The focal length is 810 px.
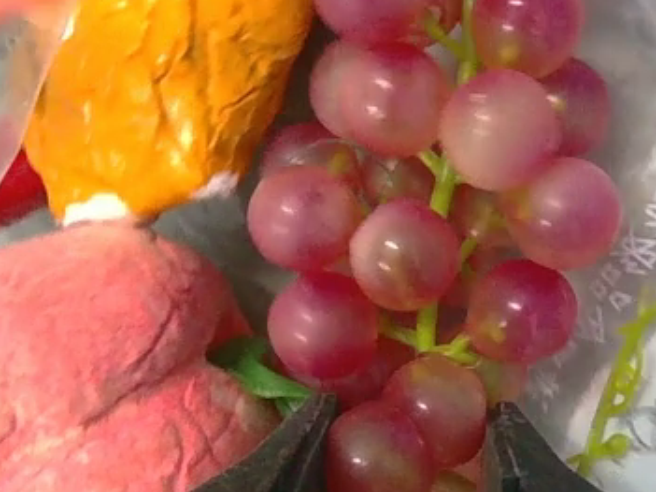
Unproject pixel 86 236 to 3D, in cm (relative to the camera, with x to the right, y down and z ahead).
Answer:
(-4.3, -0.1, 15.4)

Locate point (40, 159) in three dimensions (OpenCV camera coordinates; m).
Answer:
(-0.054, -0.016, 0.166)

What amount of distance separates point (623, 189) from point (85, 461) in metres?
0.11

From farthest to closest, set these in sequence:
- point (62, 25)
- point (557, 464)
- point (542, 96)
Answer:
point (62, 25)
point (542, 96)
point (557, 464)

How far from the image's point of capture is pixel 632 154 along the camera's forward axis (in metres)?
0.15

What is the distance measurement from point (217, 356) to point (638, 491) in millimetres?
88

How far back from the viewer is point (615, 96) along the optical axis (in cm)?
15.0

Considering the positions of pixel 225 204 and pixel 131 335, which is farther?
pixel 225 204

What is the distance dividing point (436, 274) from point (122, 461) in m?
0.06

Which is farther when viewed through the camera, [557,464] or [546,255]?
[546,255]

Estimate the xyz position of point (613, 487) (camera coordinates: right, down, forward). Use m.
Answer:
(0.058, 0.049, 0.156)

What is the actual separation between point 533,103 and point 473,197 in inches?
0.76

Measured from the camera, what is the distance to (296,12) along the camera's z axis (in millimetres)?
149

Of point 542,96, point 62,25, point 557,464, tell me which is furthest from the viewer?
point 62,25

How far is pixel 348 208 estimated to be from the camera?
5.36 inches

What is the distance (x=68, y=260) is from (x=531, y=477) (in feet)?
0.30

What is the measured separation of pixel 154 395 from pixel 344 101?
0.196 ft

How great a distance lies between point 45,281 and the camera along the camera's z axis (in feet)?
0.48

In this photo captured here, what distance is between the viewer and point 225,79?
149mm

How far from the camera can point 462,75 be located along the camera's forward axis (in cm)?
13.5

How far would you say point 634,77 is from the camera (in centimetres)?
14.8

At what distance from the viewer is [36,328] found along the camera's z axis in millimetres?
144

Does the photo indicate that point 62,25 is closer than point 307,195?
No
